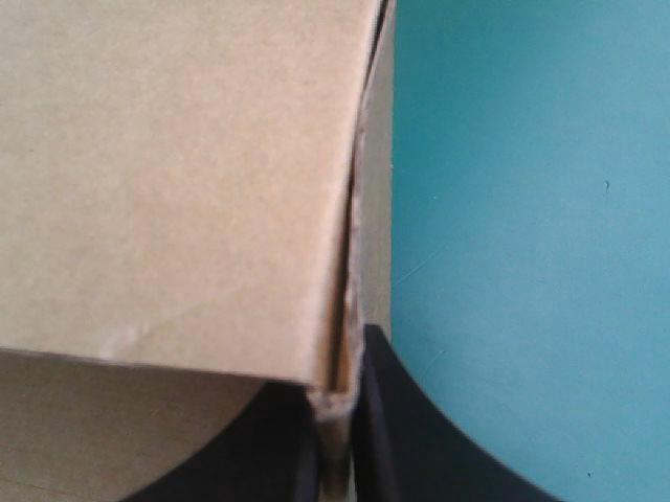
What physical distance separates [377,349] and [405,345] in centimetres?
15.2

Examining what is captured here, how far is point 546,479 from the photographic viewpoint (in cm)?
21.8

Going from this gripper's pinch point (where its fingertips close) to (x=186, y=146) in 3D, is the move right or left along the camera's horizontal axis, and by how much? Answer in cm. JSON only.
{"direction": "left", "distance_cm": 3.0}

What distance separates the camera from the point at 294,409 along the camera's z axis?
0.083 m

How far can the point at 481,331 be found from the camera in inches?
9.78

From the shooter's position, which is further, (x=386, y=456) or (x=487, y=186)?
(x=487, y=186)

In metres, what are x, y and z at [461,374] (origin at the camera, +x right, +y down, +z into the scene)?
(0.059, 0.069, 0.241)

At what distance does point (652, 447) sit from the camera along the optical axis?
21.5 cm

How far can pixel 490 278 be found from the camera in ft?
0.847

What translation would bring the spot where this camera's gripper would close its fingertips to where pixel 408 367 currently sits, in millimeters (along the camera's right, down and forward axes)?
(34, 35, 124)

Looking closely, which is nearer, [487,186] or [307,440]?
[307,440]

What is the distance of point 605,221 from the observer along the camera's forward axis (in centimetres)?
25.9

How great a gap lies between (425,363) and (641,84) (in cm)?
19.5

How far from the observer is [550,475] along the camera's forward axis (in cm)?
21.9

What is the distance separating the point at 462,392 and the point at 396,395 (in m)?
0.164

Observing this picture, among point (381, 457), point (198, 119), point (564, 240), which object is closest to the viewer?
point (381, 457)

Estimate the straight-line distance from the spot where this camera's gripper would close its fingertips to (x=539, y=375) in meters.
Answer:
0.150

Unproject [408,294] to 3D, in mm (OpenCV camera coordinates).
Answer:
(38, 34, 260)

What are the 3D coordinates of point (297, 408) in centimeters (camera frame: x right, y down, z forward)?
(-0.6, 2.9, 8.3)

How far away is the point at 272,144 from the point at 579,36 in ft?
0.925

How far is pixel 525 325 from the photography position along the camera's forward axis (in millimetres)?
246

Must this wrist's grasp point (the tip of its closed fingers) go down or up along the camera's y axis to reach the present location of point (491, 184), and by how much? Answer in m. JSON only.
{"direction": "up", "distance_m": 0.055}

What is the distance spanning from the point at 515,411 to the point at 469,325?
0.042 metres

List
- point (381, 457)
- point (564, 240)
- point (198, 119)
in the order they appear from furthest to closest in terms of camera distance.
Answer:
point (564, 240)
point (198, 119)
point (381, 457)

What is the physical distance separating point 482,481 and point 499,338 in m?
0.193

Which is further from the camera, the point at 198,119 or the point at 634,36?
the point at 634,36

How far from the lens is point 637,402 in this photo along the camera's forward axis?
0.732 ft
